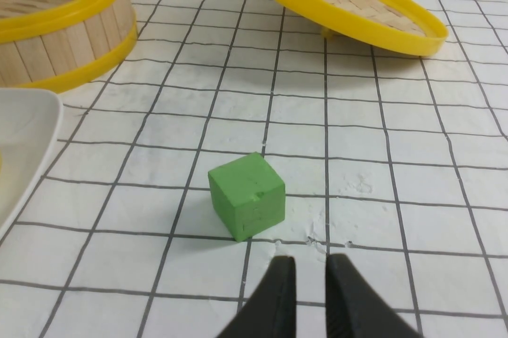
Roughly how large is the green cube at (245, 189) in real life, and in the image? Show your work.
Real size: about 4.7 cm
Edges: (232, 161), (265, 229)
Size in the image = sqrt((265 - 232)^2 + (229 - 161)^2) = 76 px
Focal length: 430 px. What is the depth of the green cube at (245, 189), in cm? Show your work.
Distance = focal length * real size / size in the image = 430 * 4.7 / 76 = 26.6 cm
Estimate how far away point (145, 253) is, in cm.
25.2
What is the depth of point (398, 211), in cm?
28.5
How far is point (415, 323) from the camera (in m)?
0.228
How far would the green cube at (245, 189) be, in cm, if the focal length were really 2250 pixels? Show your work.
Distance = focal length * real size / size in the image = 2250 * 4.7 / 76 = 139.1 cm
